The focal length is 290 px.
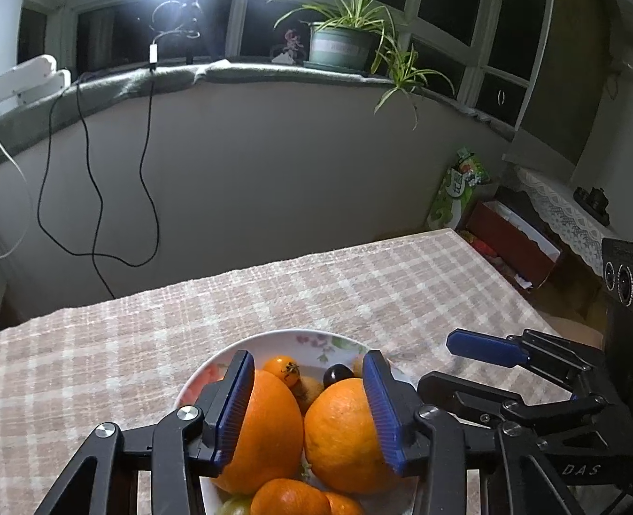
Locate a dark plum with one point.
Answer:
(338, 374)

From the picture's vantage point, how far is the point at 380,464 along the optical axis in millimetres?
116

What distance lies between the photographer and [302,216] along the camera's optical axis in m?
0.656

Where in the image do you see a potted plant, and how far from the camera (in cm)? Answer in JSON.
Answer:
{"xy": [343, 41], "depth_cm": 47.5}

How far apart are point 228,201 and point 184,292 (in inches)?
12.26

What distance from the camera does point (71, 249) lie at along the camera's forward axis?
1.247 feet

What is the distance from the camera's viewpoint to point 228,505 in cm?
10.1

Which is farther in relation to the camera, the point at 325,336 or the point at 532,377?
the point at 532,377

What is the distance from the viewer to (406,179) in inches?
29.74

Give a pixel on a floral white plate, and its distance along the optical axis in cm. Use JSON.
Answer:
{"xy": [310, 342], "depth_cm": 21.0}

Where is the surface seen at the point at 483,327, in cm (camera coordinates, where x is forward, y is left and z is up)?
(29.2, -19.7, -7.7)

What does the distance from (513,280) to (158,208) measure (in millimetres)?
917

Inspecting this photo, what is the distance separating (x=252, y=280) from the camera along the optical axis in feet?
0.960

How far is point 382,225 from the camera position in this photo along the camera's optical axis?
82.8cm

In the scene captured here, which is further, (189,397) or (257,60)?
(257,60)

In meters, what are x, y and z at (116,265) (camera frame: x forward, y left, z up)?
(0.459, 0.383, -0.008)

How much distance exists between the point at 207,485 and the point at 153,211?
46.7 cm

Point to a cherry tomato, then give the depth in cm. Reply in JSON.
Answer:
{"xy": [284, 368], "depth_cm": 17.3}

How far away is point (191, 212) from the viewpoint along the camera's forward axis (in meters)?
0.507

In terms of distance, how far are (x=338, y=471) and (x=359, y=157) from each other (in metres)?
0.621

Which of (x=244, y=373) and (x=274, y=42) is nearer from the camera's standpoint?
(x=244, y=373)
